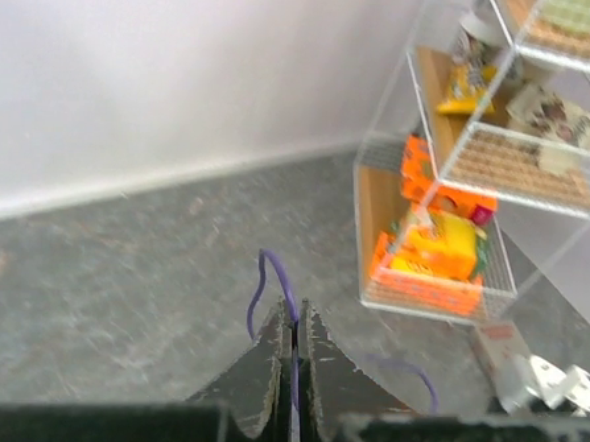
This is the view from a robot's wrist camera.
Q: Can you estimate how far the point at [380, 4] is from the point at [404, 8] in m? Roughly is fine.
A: around 0.05m
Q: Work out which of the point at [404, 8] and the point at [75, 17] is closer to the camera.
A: the point at [75, 17]
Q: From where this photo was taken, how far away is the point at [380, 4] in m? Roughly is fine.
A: around 0.80m
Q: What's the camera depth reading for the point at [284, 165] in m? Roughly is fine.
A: around 0.90m
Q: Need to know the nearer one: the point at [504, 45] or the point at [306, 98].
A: the point at [504, 45]
